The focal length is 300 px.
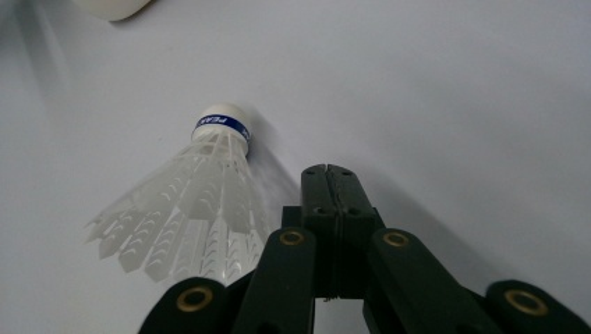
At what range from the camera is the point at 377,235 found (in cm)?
7.0

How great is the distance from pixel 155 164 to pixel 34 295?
9.5cm

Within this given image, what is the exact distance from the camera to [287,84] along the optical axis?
0.534 ft

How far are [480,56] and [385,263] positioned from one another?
117 mm

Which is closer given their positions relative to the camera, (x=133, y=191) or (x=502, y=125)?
(x=502, y=125)

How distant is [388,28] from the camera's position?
155 millimetres

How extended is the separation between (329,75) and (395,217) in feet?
0.262

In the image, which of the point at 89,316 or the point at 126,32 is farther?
the point at 126,32

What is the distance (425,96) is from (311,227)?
0.300 feet

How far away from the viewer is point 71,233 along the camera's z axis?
6.80 inches

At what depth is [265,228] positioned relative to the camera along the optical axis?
11.5cm

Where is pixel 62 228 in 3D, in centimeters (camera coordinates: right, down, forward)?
(-13.7, 3.7, 17.7)

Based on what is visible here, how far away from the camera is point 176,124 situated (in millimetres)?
179

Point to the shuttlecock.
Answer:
(187, 202)

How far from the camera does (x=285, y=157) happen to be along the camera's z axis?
145mm

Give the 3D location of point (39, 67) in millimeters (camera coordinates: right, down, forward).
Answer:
(-227, -89, 268)

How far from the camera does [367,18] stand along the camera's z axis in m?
0.163

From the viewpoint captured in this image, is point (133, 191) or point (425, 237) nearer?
point (425, 237)
